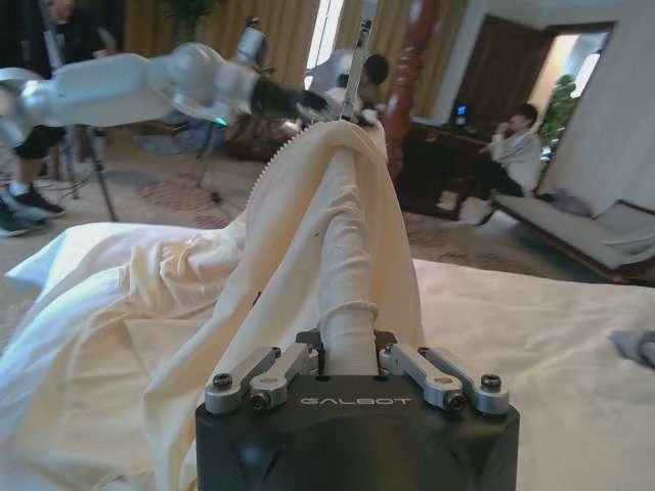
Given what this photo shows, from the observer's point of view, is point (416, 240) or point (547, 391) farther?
point (416, 240)

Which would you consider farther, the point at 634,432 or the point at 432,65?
the point at 432,65

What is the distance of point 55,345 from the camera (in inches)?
20.67

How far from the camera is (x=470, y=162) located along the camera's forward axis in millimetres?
3711

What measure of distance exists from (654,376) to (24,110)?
1.220 metres

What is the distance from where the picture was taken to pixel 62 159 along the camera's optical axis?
7.966ft

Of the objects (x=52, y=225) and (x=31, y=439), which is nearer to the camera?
(x=31, y=439)

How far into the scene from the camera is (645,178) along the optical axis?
127.58 inches

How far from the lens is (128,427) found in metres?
0.422

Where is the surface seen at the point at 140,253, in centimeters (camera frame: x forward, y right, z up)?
(72.1, -33.0, -0.9)

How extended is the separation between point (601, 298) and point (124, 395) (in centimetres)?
121.3

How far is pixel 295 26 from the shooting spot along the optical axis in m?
4.198

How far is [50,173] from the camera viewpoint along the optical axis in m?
2.356

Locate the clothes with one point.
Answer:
(348, 327)

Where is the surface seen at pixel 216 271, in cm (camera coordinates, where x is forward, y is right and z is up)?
(67.0, -17.8, -3.9)

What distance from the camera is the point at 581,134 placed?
12.640 ft

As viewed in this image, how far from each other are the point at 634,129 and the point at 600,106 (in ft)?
1.457

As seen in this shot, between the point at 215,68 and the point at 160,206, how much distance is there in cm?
198.4
